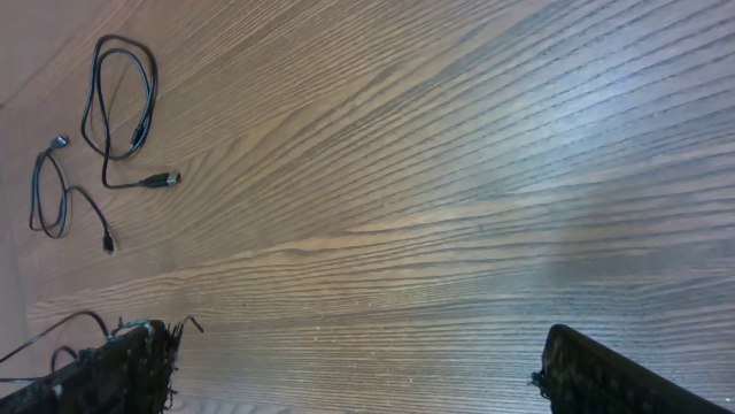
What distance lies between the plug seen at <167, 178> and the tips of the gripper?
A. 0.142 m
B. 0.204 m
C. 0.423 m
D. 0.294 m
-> C
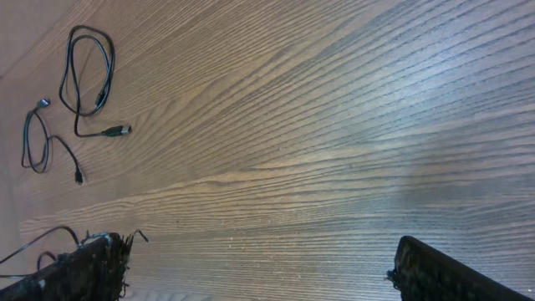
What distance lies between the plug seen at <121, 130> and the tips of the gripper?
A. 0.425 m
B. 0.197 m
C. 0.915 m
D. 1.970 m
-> A
